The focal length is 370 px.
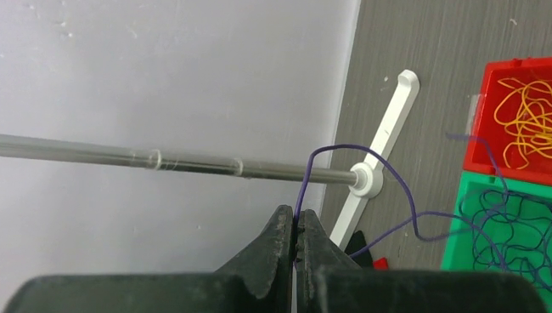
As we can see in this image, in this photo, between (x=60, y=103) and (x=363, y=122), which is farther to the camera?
(x=363, y=122)

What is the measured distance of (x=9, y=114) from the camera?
1.629ft

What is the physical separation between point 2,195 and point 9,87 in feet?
0.462

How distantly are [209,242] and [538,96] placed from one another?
0.525m

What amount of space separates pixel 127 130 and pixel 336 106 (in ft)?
1.251

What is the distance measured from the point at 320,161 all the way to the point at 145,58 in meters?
0.365

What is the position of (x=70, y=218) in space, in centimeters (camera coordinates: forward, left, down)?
(53.9, 29.3, 8.9)

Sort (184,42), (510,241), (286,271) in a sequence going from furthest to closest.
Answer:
(184,42), (510,241), (286,271)

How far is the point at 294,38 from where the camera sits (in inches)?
26.72

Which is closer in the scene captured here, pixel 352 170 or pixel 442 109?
pixel 442 109

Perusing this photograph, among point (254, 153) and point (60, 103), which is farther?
point (254, 153)

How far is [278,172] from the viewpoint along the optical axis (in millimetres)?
493

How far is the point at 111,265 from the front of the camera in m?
0.572

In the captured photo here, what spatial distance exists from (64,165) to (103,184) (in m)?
0.056

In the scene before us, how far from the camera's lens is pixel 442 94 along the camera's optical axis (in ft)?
1.696

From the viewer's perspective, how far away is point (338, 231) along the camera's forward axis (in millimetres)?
639

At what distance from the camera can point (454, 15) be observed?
517 millimetres

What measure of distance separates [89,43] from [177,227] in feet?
0.990

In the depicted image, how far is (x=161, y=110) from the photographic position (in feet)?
1.918

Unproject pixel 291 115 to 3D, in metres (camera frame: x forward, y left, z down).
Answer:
(0.695, -0.031, -0.077)

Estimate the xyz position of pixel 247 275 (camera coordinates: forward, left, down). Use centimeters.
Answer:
(7.9, 0.6, 2.6)

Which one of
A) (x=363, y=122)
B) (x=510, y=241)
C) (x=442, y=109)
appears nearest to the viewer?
(x=510, y=241)

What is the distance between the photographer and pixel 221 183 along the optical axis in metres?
0.642
